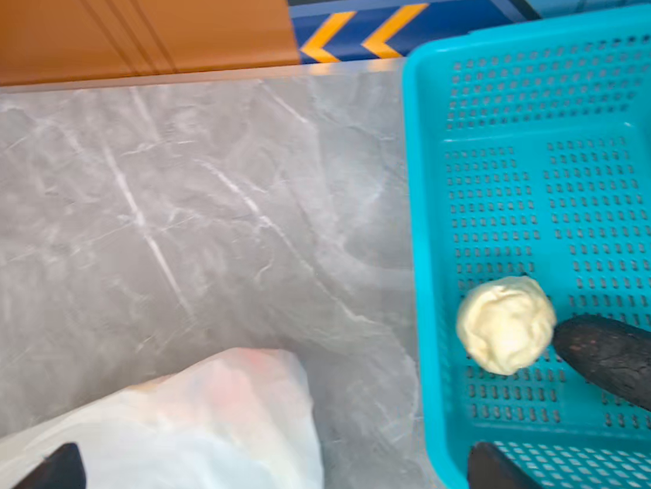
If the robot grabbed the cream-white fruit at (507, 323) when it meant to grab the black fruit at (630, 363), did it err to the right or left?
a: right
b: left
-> b: left
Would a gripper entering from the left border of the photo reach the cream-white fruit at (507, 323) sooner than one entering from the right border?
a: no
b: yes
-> a: no
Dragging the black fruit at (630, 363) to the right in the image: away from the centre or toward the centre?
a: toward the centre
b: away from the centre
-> b: away from the centre
